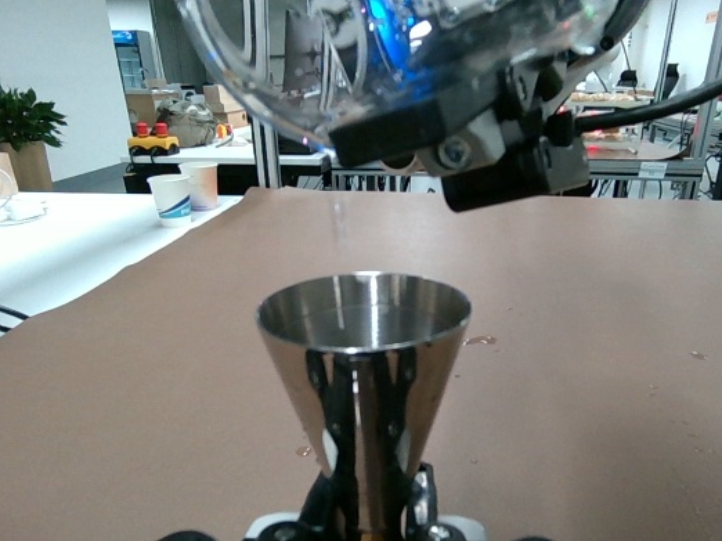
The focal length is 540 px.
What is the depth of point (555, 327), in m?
0.56
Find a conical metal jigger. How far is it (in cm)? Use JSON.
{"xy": [357, 408], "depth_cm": 10.2}
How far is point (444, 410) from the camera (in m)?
0.42
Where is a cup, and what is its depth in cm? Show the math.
Pixel: (170, 190)
Opposite edges: (167, 174), (171, 225)
Span in pixels = √((171 − 167)² + (225 − 174)²) = 51 px
Physical span ≈ 8.9 cm
Depth = focal length × physical span / span in pixels = 540 × 8.9 / 51 = 94.2 cm
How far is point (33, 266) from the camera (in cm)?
75.3
